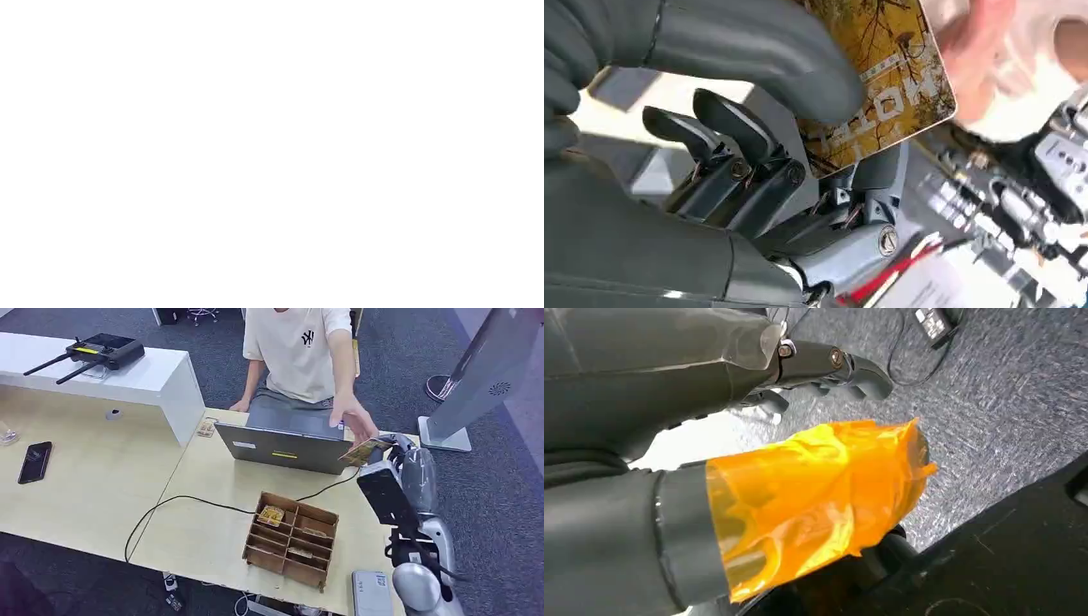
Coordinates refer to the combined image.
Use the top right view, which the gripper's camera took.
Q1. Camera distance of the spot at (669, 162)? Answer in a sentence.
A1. The camera sees the spot at (669, 162) at a depth of 1.72 m.

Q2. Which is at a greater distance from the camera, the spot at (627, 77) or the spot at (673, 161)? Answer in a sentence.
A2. Of the pair the spot at (627, 77) and the spot at (673, 161), the one farther out is the spot at (673, 161).

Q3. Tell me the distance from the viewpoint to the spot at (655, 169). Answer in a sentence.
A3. The photo places the spot at (655, 169) at a depth of 1.69 m.

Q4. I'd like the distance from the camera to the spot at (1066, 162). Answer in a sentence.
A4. Relative to the camera, the spot at (1066, 162) sits at a depth of 1.75 m.

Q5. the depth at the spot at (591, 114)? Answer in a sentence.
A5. Measured from the camera, the spot at (591, 114) is 0.51 m away.

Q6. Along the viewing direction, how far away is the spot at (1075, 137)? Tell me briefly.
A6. The depth at the spot at (1075, 137) is 1.88 m.

